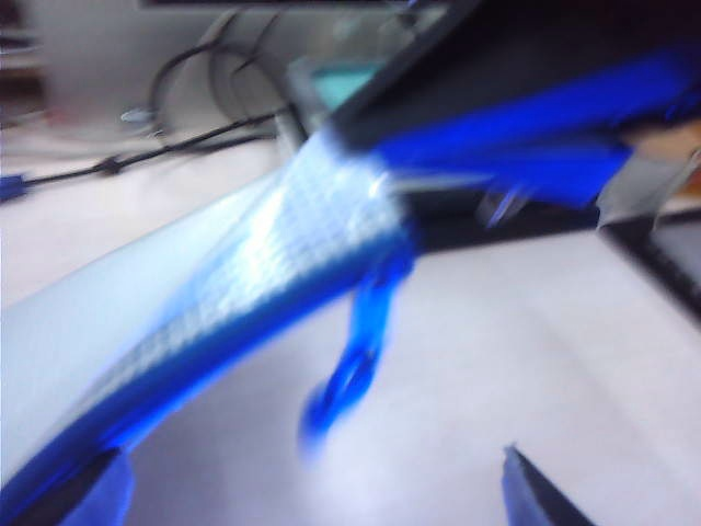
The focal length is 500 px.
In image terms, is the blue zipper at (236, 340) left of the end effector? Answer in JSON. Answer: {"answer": true}
